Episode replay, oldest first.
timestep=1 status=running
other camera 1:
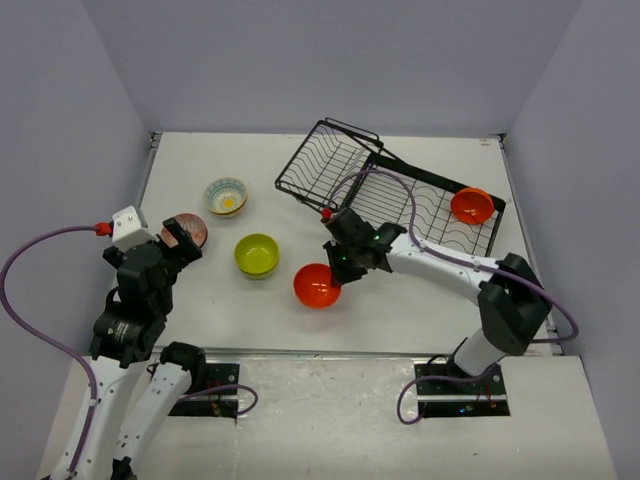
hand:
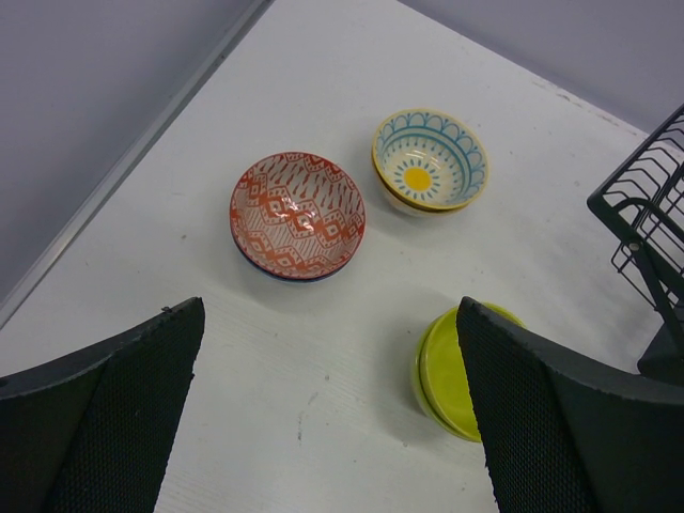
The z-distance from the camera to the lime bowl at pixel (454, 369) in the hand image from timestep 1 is 38.2 cm.
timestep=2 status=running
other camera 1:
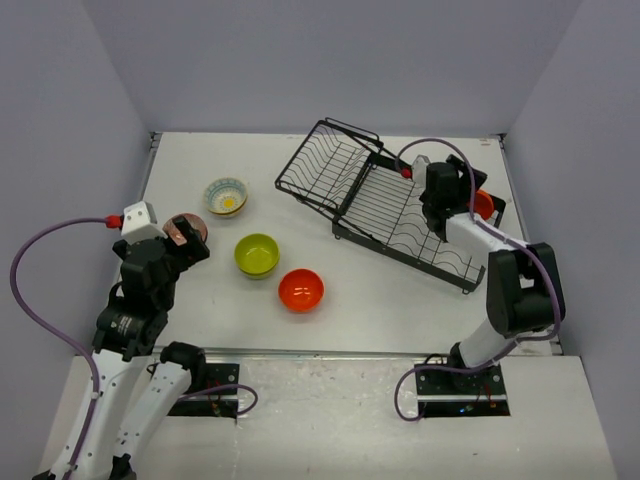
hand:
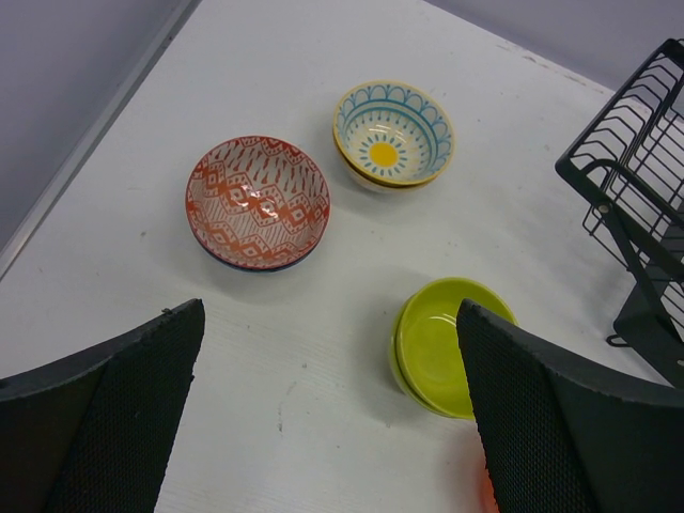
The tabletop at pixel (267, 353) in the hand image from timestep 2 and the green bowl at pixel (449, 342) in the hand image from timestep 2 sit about 16.6 cm from each other.
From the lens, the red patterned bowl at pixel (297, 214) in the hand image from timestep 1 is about 41.3 cm away.
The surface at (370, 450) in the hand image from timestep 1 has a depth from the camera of 37.1 cm.
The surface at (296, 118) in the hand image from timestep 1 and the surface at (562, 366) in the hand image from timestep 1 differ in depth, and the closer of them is the surface at (562, 366) in the hand image from timestep 1.
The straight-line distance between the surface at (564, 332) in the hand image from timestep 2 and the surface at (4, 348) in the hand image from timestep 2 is 52.8 cm.
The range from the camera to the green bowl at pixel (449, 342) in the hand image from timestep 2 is 38.2 cm.
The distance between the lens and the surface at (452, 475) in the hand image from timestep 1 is 37.9 cm.
